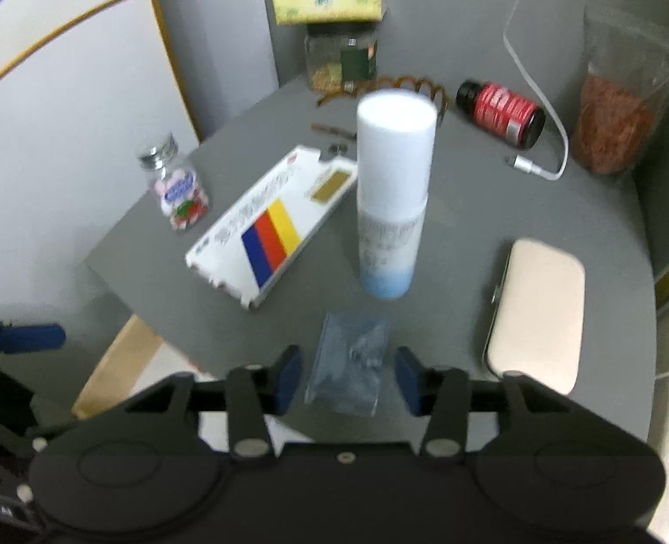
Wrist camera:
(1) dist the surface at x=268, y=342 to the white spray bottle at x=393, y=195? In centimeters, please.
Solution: 12.1
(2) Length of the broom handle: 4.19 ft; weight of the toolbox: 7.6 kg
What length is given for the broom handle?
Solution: The broom handle's length is given as 4.19 ft.
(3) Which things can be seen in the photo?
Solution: A white bottle, a striped white box, a beige case, a dark bottle with a red label, a small clear bottle, a jar, a brown hair clip or similar wavy item, a white cable, plastic bags and a black gripper.
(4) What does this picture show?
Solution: A black gripper with blue-tipped fingers reaches over a grey tabletop holding a tall white bottle, a white box with coloured stripes, a beige case and other small items.
